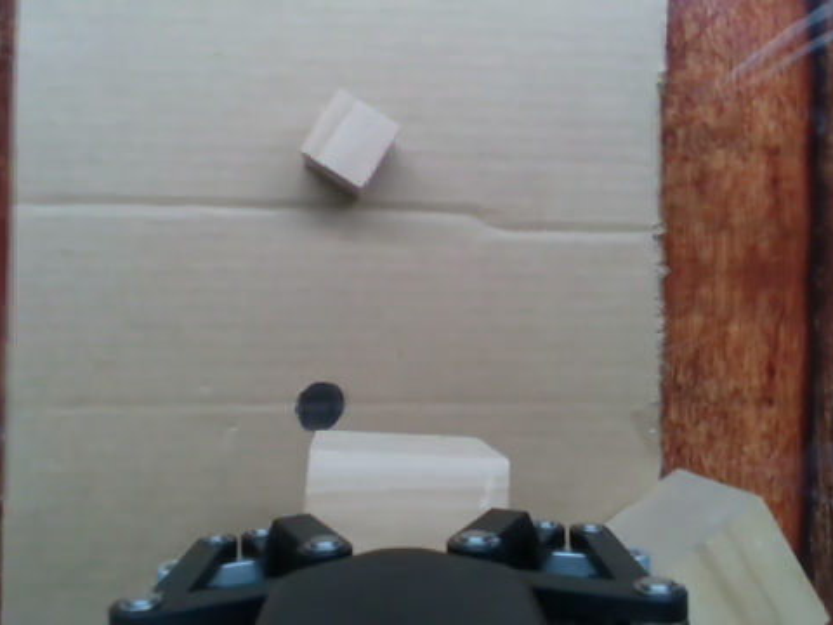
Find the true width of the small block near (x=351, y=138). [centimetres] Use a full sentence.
The small block near (x=351, y=138) measures 3.0 cm across.
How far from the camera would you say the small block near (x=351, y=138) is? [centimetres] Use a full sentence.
The picture puts the small block near (x=351, y=138) at a depth of 32.0 cm.
